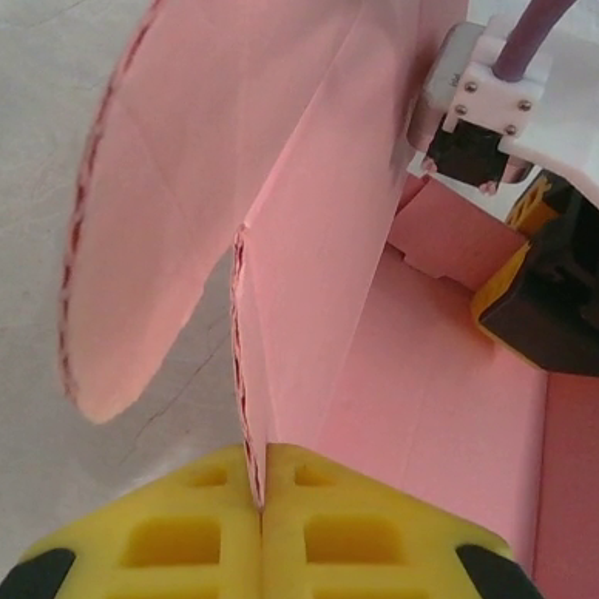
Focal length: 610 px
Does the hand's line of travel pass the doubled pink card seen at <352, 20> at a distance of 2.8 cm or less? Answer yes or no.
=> no
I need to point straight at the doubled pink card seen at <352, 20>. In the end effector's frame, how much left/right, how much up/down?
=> 1.8 cm right, 6.2 cm up
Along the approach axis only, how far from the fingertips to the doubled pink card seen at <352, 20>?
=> 5.6 cm
